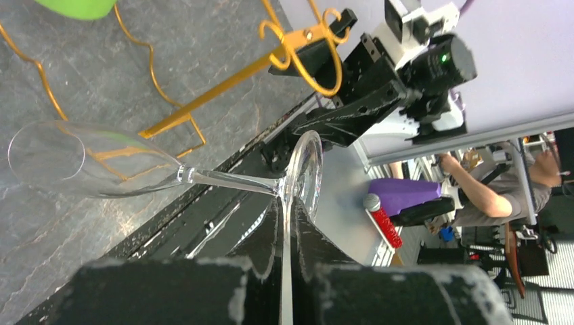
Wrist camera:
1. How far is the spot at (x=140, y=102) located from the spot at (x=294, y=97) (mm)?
394 millimeters
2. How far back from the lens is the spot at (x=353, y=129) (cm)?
35.1 centimeters
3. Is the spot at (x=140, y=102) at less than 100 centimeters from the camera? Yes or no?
yes
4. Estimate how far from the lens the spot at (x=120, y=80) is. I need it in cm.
44.8 centimeters
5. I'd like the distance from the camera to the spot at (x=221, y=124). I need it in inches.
22.6 inches
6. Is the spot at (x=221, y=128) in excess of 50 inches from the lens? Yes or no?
no
